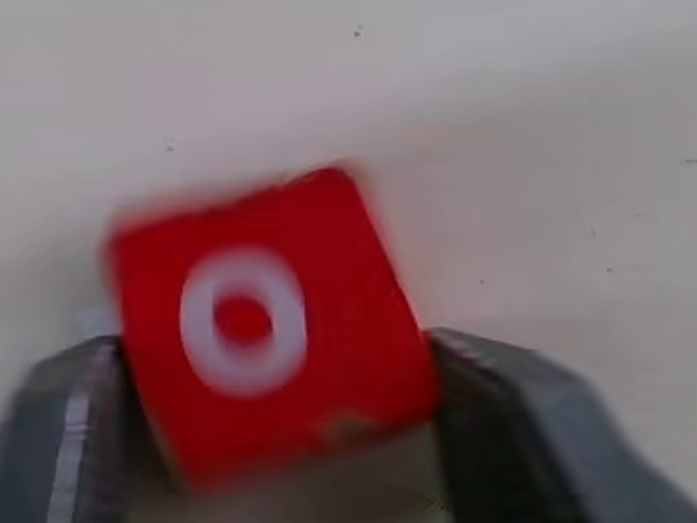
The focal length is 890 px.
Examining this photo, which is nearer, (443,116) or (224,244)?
(224,244)

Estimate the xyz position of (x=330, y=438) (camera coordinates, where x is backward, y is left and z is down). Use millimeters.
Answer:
(-92, 2, 18)

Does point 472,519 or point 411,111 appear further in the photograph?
point 411,111

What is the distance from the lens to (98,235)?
0.372 feet

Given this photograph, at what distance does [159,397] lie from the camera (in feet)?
0.298

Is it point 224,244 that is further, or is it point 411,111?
point 411,111

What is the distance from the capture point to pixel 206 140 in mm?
120

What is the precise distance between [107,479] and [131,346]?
19 mm

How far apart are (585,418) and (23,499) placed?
0.150 feet

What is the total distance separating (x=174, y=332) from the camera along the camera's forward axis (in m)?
0.094

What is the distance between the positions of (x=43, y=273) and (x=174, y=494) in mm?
33

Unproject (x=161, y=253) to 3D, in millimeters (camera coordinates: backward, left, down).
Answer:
(-97, 21, -1)

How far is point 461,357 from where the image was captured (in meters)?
0.092

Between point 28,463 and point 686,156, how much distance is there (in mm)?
93

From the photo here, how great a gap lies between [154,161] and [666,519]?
3.04 inches

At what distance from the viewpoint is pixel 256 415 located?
9.1cm

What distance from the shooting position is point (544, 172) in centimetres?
12.1

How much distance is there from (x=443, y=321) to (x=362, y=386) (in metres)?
0.023

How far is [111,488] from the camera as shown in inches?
3.14

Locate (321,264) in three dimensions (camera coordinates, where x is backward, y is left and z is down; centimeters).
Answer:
(-9.8, 0.3, 0.0)

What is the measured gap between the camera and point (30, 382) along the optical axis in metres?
0.081
